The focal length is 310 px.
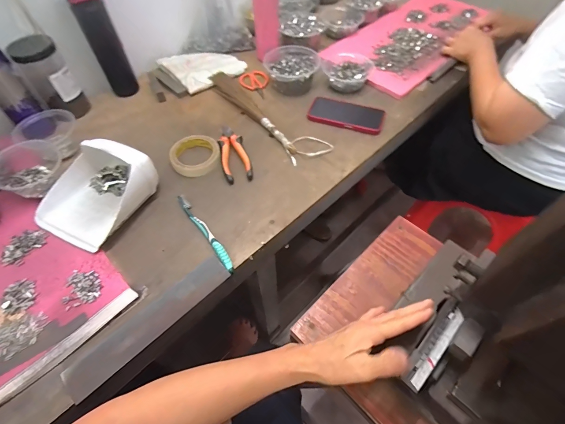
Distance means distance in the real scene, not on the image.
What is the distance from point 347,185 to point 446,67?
17.82 inches

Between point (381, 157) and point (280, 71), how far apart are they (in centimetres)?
33.1

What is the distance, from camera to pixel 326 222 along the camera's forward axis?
4.413ft

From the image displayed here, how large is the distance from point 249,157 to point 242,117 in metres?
0.136

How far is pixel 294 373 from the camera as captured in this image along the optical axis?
336 mm

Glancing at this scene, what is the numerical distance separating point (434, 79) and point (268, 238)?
60.7cm

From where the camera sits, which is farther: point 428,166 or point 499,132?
point 428,166

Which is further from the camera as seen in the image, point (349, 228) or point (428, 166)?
point (349, 228)

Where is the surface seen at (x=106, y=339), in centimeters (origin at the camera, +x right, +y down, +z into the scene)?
(-24.7, 17.8, 43.0)

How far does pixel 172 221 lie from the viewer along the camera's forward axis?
1.767 ft

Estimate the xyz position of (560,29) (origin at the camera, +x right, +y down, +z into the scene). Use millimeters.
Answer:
(493, -324, 543)

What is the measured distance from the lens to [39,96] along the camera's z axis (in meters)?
0.664

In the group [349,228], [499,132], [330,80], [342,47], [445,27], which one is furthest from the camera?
[349,228]

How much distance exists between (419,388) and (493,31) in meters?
0.940

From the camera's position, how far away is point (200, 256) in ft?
1.643

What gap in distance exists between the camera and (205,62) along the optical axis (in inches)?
30.69

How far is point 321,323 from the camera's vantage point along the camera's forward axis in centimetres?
48.3

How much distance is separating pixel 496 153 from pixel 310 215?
52.6 centimetres

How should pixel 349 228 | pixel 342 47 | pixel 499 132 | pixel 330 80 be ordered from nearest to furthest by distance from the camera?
pixel 499 132 < pixel 330 80 < pixel 342 47 < pixel 349 228

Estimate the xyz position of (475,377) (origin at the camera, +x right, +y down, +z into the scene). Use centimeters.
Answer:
(21.6, 18.5, 34.3)

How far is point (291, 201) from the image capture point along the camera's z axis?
1.860ft

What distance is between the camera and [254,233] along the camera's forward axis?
52.7 centimetres
